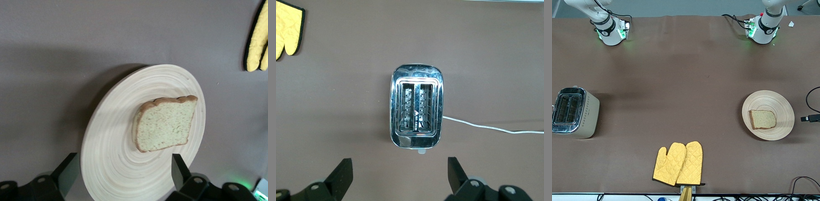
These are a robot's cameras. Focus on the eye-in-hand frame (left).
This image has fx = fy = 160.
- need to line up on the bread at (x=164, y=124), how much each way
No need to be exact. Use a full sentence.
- In the plane at right angles to the fingers, the tool must move to align with the bread at (x=164, y=124) by 7 cm right and 0 cm up.
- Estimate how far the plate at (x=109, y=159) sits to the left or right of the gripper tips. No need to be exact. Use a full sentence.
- Lining my fingers up with the plate at (x=109, y=159) takes a sideways move of 4 cm left.
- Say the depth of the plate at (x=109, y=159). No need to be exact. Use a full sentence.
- The plate at (x=109, y=159) is at a depth of 30 cm.
